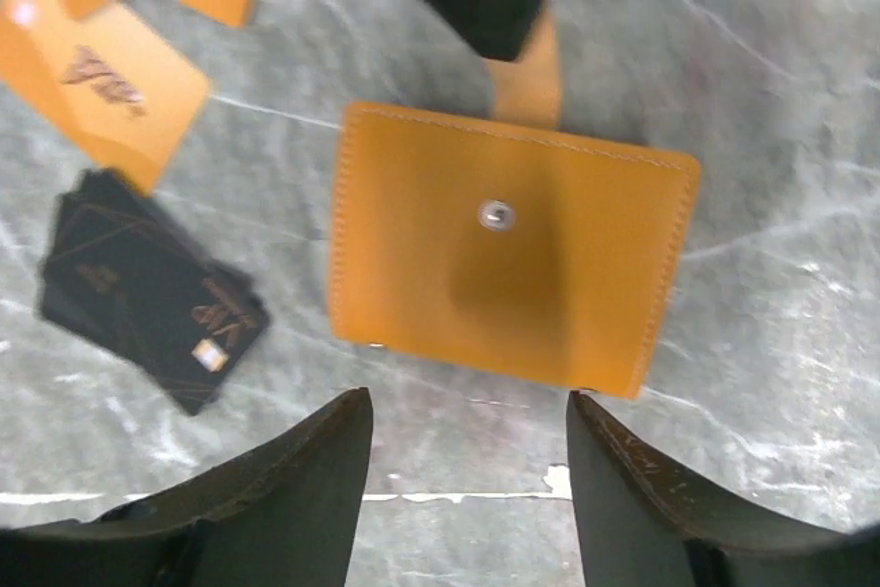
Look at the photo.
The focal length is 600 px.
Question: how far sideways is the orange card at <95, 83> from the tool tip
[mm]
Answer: The TCP must translate sideways to align with the orange card at <95, 83>, by 141 mm left.

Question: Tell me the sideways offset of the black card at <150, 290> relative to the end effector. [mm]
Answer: The lateral offset of the black card at <150, 290> from the gripper fingertips is 125 mm left.

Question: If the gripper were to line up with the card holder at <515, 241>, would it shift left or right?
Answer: The card holder at <515, 241> lies to the gripper's right.

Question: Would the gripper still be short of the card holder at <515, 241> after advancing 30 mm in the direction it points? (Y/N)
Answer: Y

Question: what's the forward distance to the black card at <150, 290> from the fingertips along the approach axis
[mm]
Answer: The axial distance from the jaws to the black card at <150, 290> is 74 mm.

